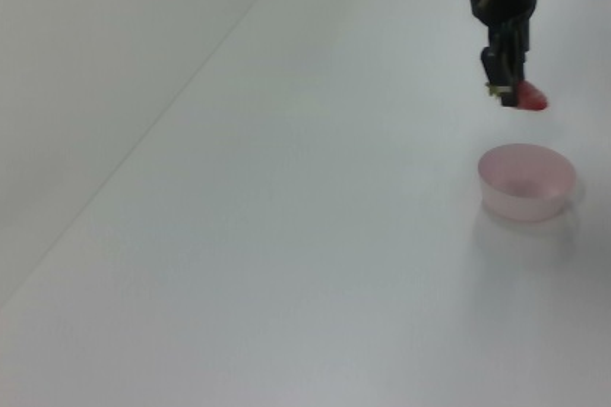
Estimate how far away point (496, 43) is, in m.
1.091
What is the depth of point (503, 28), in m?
1.088
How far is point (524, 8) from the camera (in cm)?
107.6
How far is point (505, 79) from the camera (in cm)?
110.5
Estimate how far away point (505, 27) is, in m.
1.091
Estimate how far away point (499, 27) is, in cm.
108.6
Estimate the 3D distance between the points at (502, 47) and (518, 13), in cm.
4.6
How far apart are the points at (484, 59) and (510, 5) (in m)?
0.070
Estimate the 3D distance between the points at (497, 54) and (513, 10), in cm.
5.5
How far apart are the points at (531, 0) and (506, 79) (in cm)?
9.9
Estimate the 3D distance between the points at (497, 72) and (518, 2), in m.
0.088
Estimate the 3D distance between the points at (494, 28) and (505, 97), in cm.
10.1
